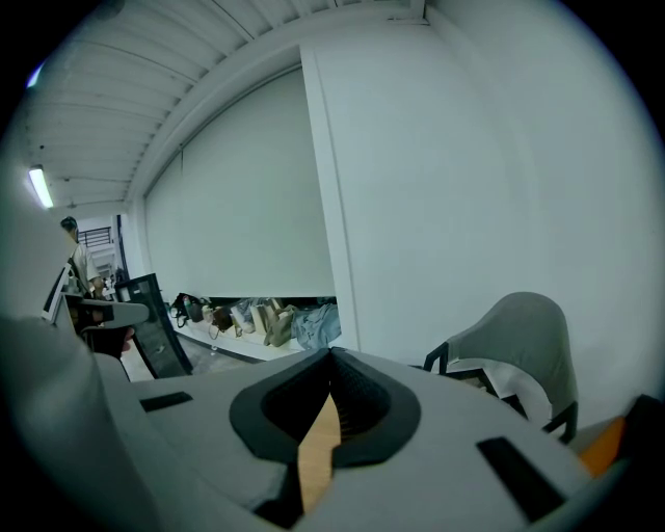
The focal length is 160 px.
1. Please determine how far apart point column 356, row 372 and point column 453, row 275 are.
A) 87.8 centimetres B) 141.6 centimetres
A) 87.8 centimetres
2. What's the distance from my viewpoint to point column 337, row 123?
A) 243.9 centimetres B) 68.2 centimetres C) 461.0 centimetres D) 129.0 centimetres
B) 68.2 centimetres
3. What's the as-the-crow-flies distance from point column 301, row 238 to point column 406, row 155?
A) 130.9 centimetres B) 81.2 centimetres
B) 81.2 centimetres
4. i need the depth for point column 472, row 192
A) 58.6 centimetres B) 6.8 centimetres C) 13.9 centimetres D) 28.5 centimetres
A) 58.6 centimetres
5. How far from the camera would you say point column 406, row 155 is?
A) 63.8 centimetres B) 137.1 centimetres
A) 63.8 centimetres
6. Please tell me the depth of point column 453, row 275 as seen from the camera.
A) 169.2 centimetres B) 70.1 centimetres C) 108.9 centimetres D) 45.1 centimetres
B) 70.1 centimetres
